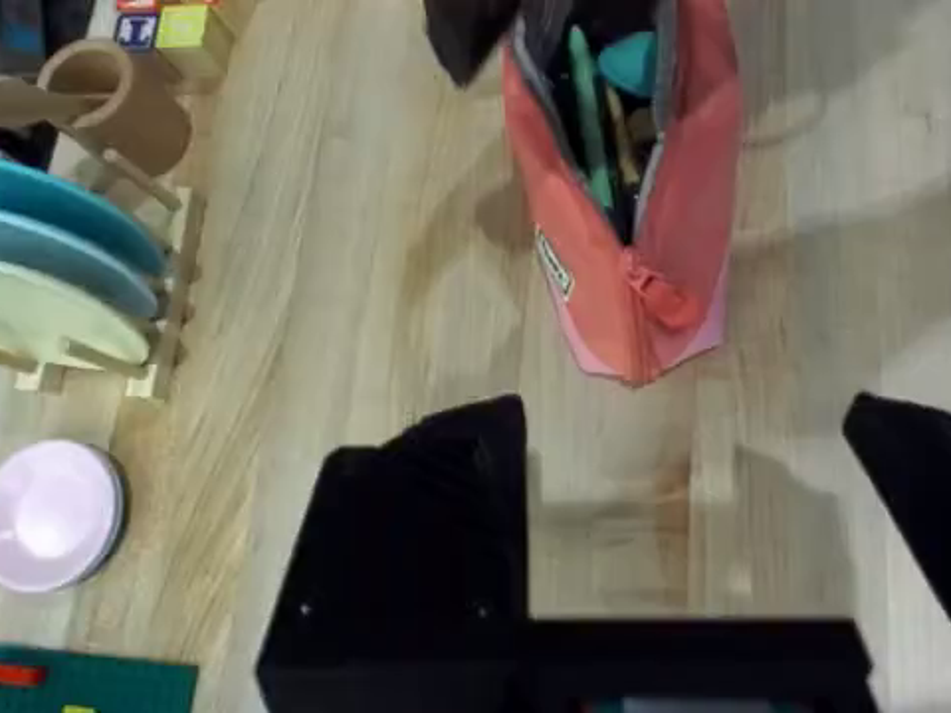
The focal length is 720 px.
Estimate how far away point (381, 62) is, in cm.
44.9
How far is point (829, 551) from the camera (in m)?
0.345
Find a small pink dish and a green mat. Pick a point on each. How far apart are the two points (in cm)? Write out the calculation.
Small pink dish: at (32, 519), depth ≈ 38.9 cm
Green mat: at (113, 684), depth ≈ 36.8 cm
Difference across the image ≈ 9.7 cm
Depth difference = 38.9 − 36.8 = 2.1 cm
Total distance = √(difference across the image² + depth difference²) = √(9.7² + 2.1²) = 9.9 cm
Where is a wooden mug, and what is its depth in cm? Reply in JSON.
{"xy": [105, 100], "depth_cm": 40.6}
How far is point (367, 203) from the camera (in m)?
0.425
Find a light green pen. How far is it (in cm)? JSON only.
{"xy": [585, 109], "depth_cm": 37.6}
